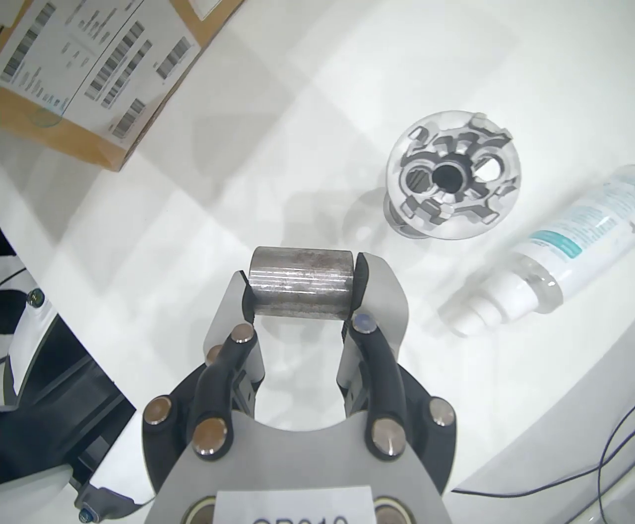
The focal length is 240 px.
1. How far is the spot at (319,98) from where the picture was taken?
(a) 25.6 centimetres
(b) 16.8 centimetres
b
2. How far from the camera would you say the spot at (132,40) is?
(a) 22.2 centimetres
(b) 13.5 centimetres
b
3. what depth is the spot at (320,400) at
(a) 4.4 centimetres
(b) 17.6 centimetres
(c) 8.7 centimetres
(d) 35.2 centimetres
b
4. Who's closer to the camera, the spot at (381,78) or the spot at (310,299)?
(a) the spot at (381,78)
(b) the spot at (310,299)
b
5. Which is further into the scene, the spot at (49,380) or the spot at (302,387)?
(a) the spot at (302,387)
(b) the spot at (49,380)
b
